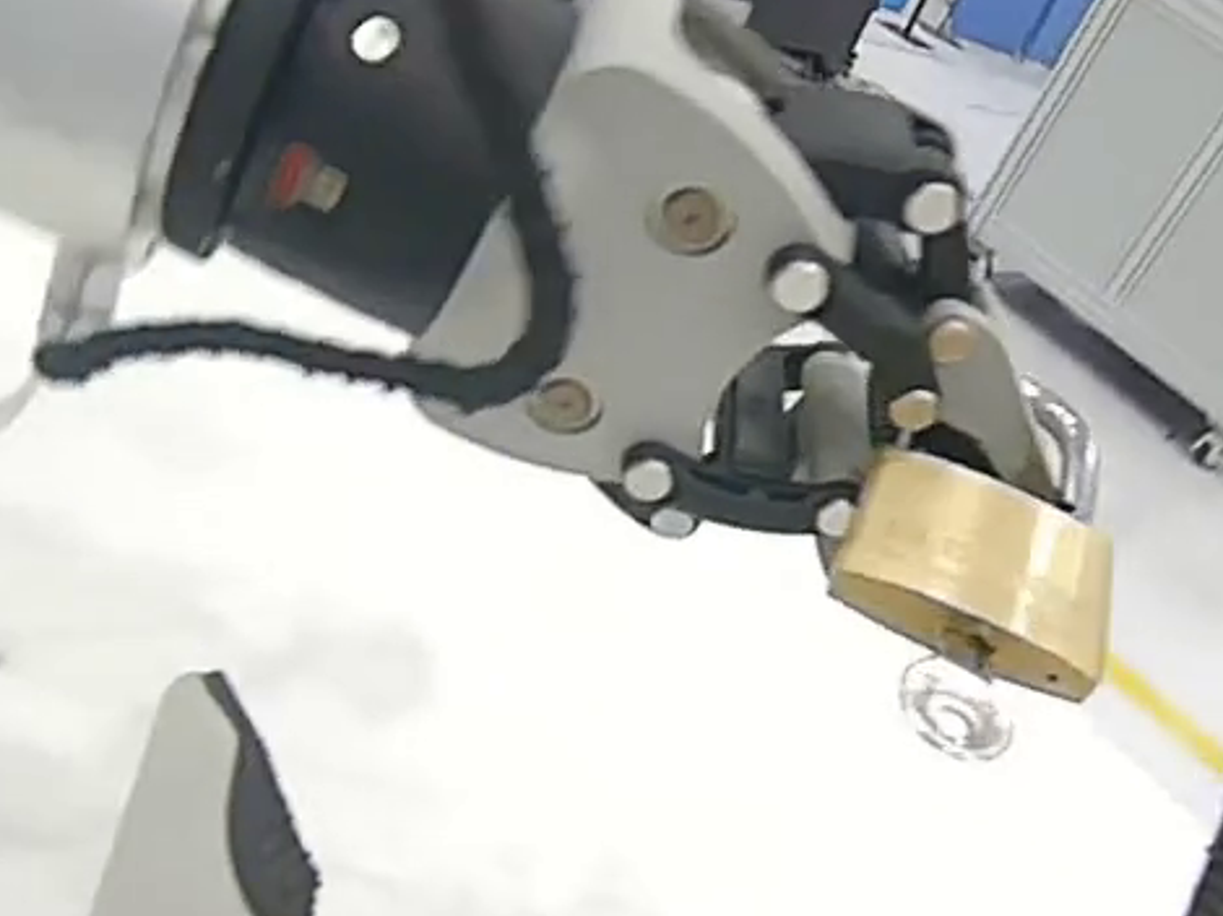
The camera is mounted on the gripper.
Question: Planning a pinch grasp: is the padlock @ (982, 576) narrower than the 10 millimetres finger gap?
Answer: No.

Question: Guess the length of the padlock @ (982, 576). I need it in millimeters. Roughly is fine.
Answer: 45

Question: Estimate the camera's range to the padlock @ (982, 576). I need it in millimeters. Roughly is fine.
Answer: 197

